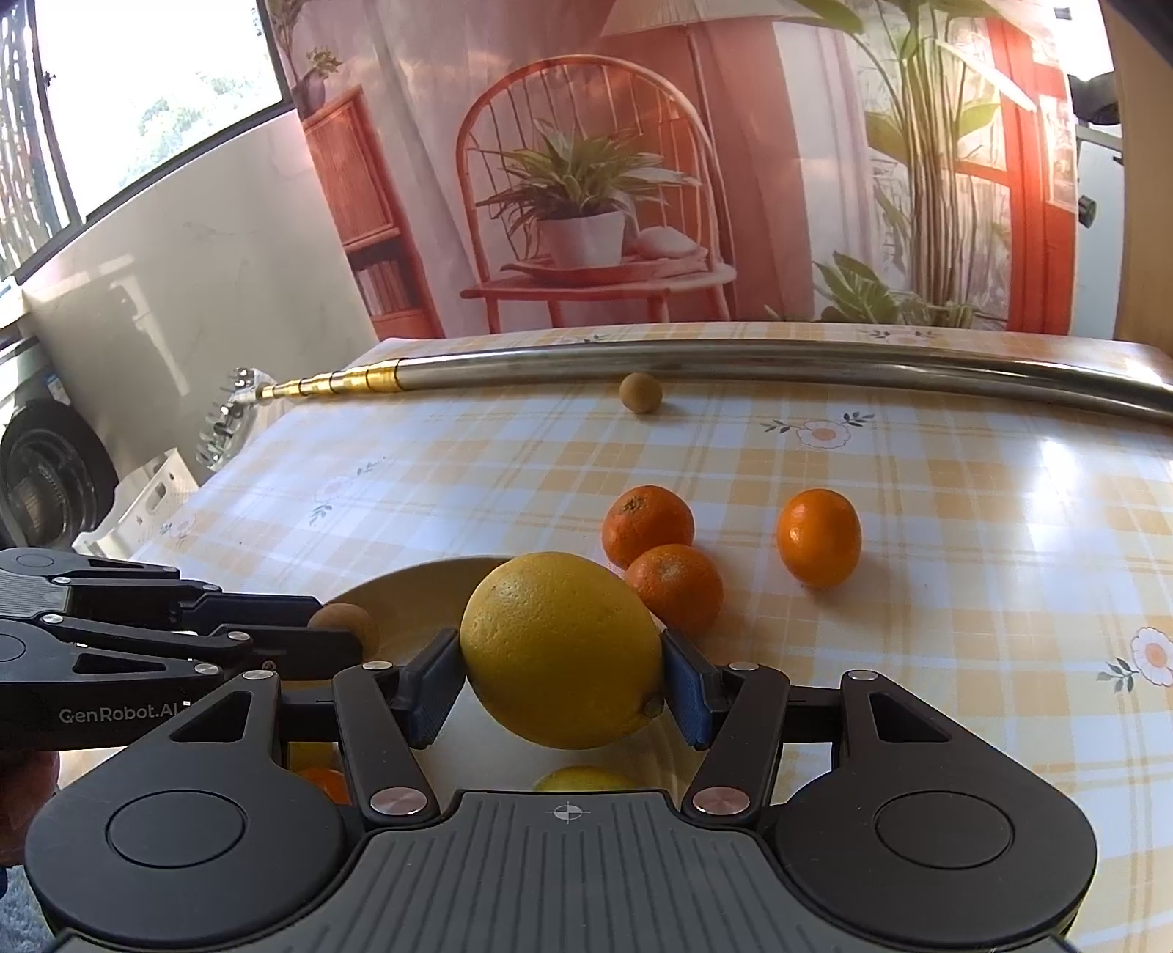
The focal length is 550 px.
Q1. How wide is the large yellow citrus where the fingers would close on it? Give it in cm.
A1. 4.9 cm

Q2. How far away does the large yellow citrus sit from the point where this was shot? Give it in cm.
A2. 12.2 cm

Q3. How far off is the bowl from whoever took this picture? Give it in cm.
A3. 23.0 cm

